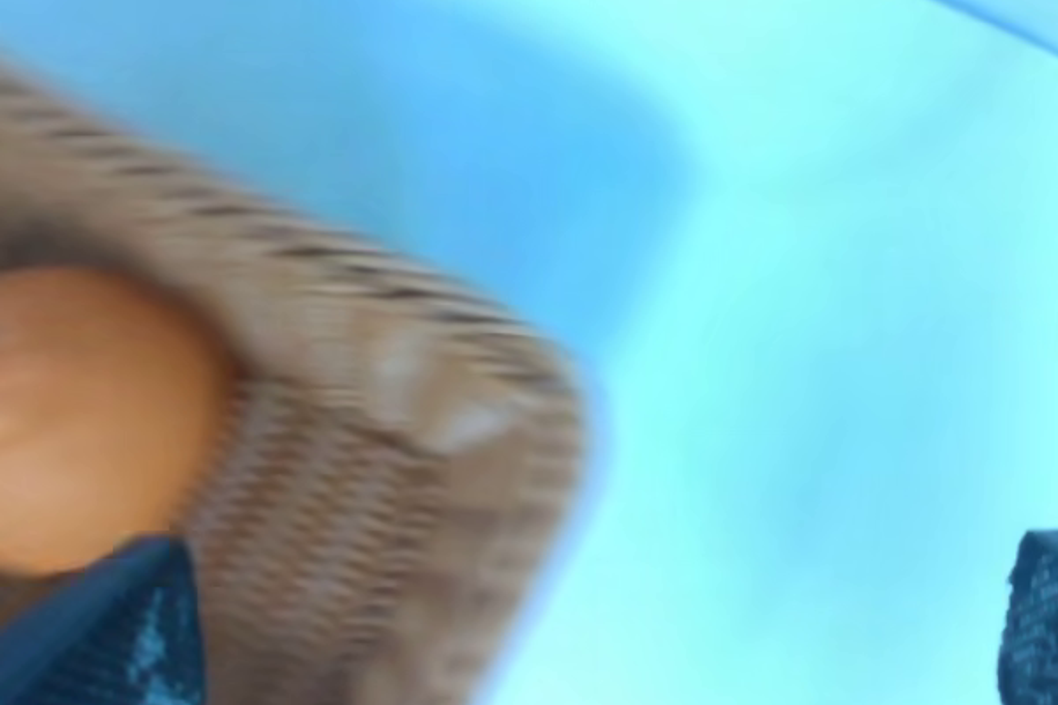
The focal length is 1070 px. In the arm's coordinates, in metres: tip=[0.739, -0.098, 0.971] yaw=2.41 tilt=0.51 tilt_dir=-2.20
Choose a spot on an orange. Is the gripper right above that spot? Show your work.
Orange: at (89, 413)
Where the gripper would land: (590, 503)
Gap right in the picture ≈ -0.122 m
Gap up in the picture ≈ 0.026 m
Picture right, in the arm's axes = (cos(yaw), sin(yaw)) = (cos(2.41), sin(2.41)) = (-0.744, 0.668)
Picture up, in the arm's axes = (-sin(yaw), cos(yaw)) = (-0.668, -0.744)
Move = gap right × picture right + gap up × picture up = -0.122 × (-0.744, 0.668) + 0.026 × (-0.668, -0.744) = (0.073, -0.101) m
Target = tip + move = (0.739, -0.098) + (0.073, -0.101) = (0.812, -0.199) m
Distance to move = √(0.073² + (-0.101)²) = 0.125 m
Lined up (within 0.02 m)? 0.125 ≥ 0.02, so no
